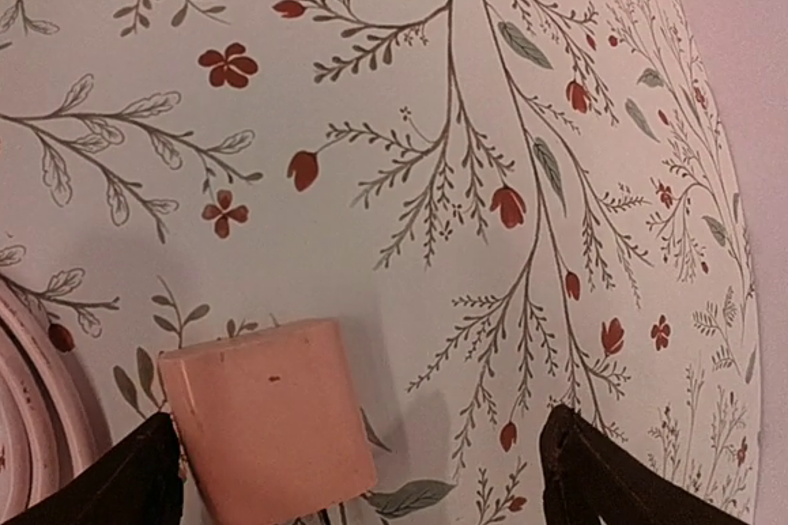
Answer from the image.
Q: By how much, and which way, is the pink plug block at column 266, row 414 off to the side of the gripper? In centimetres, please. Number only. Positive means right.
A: -2.0
